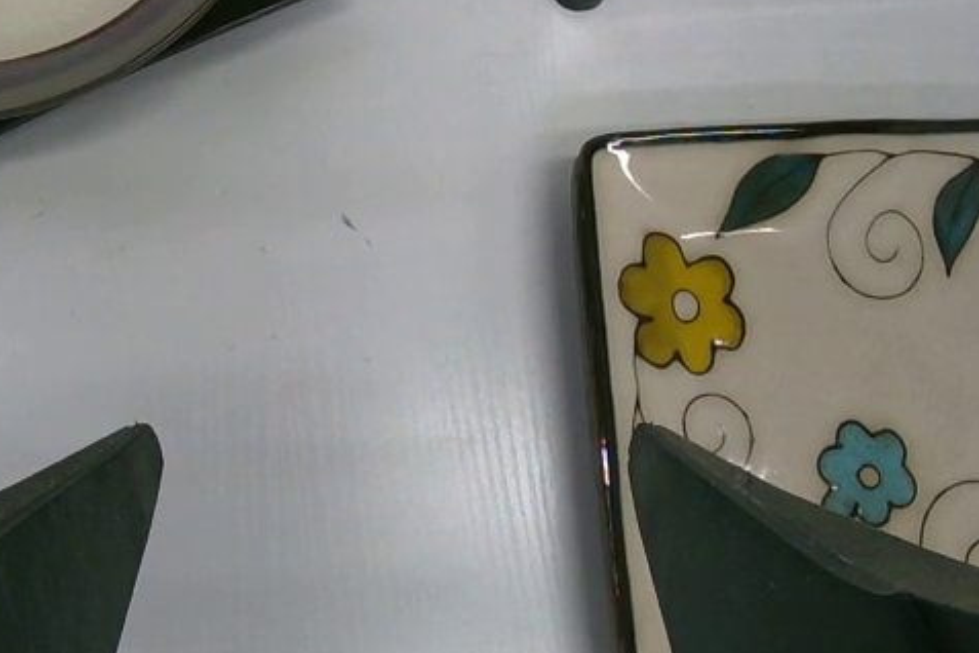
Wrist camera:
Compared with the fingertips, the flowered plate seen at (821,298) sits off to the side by 15.1 centimetres right.
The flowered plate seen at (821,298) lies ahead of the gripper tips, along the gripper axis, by 11.2 centimetres.
